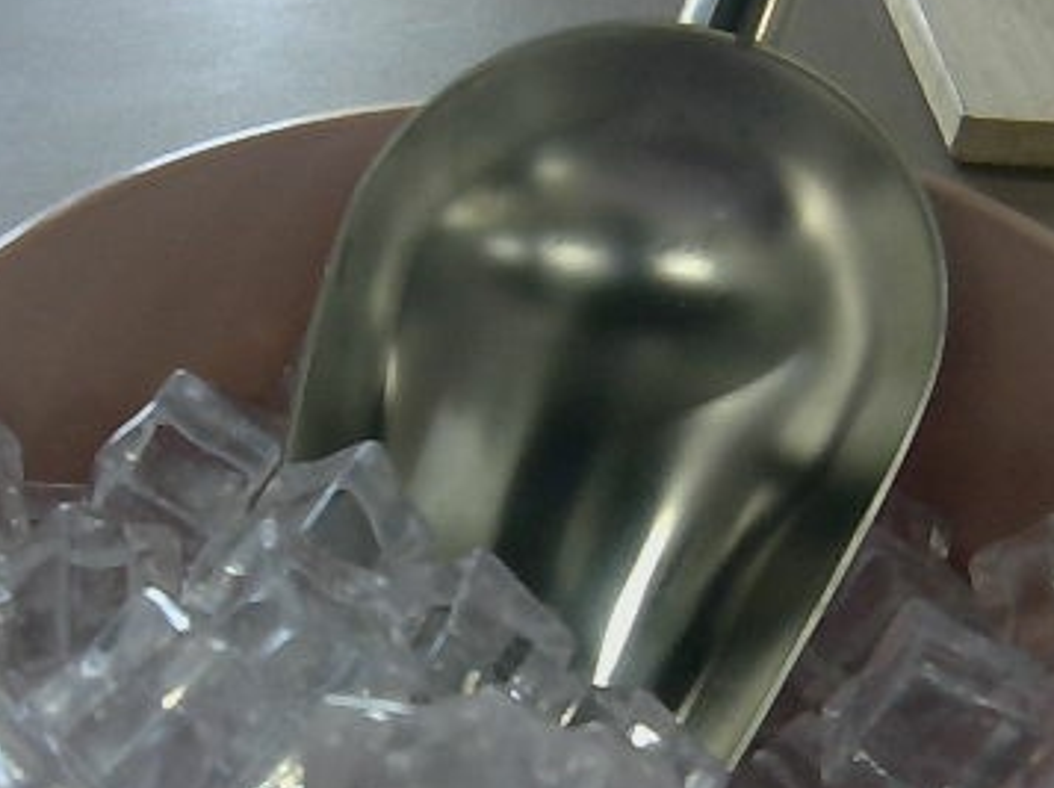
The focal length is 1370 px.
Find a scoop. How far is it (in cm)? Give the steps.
Location: (627, 317)
Edge pixels: (457, 80), (940, 347)
Size in pixels = sqrt((940 - 457)**2 + (347 - 80)**2) = 552 px
Real size ~ 9.1 cm
Depth = focal length * real size / size in pixels = 1370 * 9.1 / 552 = 22.6 cm
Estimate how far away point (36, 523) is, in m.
0.207
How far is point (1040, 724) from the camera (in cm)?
18.2
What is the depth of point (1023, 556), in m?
0.225
